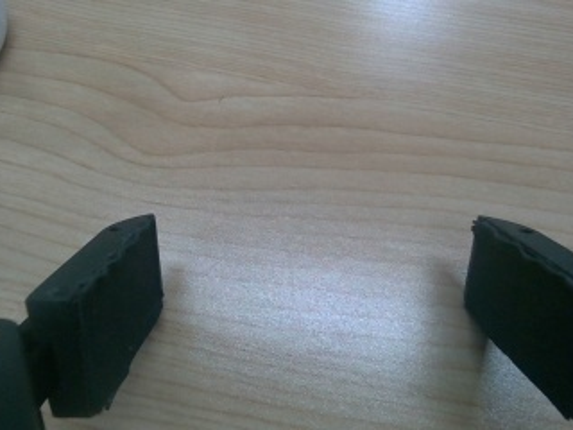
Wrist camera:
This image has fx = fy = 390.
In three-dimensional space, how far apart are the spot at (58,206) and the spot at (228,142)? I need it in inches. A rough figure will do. 2
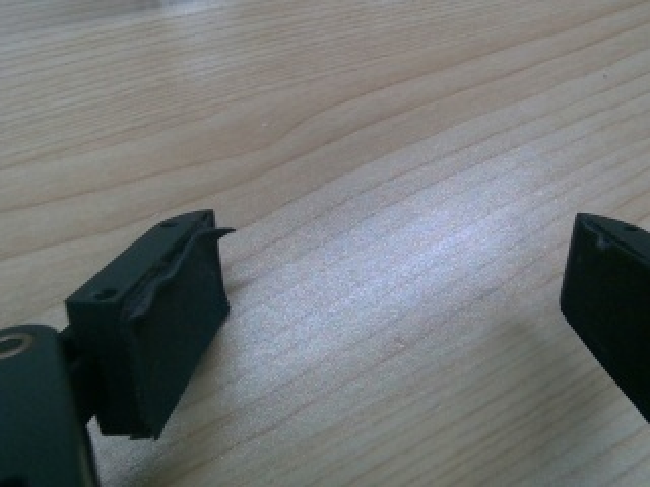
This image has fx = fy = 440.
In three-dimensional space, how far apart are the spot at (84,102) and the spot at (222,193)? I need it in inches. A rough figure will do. 2
